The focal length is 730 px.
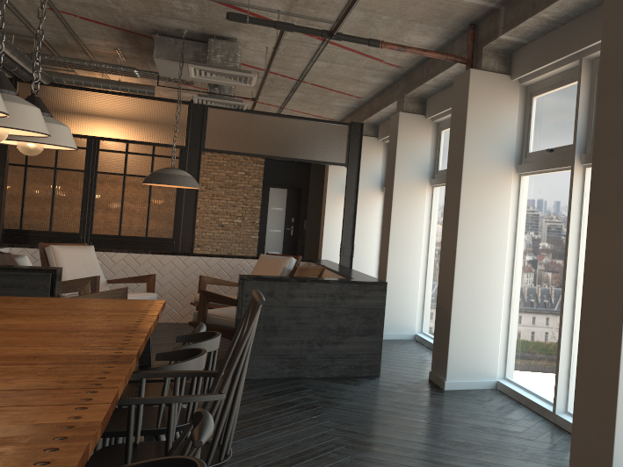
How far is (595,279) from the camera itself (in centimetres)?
358

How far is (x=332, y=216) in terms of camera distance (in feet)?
47.2

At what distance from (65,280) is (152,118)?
2689mm

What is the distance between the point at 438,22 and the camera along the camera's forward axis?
6.36 meters

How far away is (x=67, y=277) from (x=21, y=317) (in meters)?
4.92

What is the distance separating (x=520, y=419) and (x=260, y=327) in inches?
92.6

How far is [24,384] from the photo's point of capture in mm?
2434

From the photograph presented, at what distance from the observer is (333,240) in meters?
14.4

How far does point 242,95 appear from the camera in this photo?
1189cm

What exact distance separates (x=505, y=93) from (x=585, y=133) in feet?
4.21

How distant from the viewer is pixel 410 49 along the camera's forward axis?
20.0 feet

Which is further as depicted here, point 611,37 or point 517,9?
point 517,9

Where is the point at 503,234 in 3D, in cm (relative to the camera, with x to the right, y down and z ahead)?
(154, 1, 608)

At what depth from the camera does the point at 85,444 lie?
5.97 ft

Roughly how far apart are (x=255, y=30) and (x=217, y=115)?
298 centimetres

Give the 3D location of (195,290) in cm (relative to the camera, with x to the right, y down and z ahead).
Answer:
(-128, 69, 985)

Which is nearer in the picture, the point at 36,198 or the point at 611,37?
the point at 611,37

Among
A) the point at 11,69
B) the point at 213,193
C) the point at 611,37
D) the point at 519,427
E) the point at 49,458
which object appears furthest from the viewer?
the point at 213,193

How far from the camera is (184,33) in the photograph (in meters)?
8.17

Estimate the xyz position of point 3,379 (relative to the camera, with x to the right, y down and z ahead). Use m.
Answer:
(-0.80, 0.41, 2.51)

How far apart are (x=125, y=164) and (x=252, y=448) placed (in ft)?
24.8

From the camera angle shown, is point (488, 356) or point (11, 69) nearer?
point (488, 356)

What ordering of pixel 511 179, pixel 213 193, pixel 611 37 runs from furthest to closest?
pixel 213 193 → pixel 511 179 → pixel 611 37
